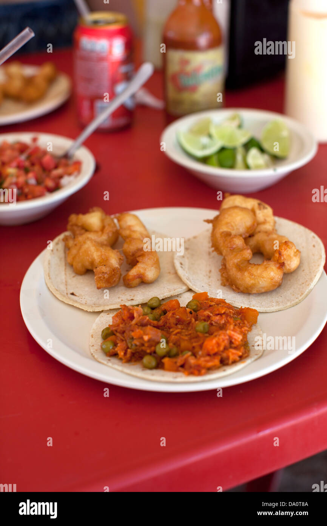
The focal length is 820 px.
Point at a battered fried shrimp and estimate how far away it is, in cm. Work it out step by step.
Position in the image: (137, 251)
Edges: (127, 213), (145, 282)
Span in pixels = sqrt((145 - 127)**2 + (282 - 213)**2) = 71 px
Physical span ~ 5.6 cm
Distance from the camera = focal length * physical span / span in pixels = 820 * 5.6 / 71 = 64.7 cm
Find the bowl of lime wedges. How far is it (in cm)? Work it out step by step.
Position in the image: (239, 147)
Edges: (161, 144), (316, 149)
Span in pixels = sqrt((316 - 161)**2 + (149 - 144)**2) = 155 px
Physical span ~ 15.2 cm
Distance from the camera = focal length * physical span / span in pixels = 820 * 15.2 / 155 = 80.4 cm
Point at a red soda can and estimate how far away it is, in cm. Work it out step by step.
Position in the image: (103, 67)
Edges: (101, 11), (103, 129)
Span in pixels = sqrt((103 - 101)**2 + (129 - 11)**2) = 118 px
Physical span ~ 12.4 cm
Distance from the camera = focal length * physical span / span in pixels = 820 * 12.4 / 118 = 86.2 cm
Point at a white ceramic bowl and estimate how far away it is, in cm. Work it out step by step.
Position in the image: (242, 176)
Edges: (165, 150), (315, 152)
Span in pixels = sqrt((315 - 165)**2 + (152 - 150)**2) = 150 px
Physical span ~ 14.2 cm
Distance from the camera = focal length * physical span / span in pixels = 820 * 14.2 / 150 = 77.6 cm
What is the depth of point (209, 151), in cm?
79.0
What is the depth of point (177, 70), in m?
0.859
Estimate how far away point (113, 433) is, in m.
0.532
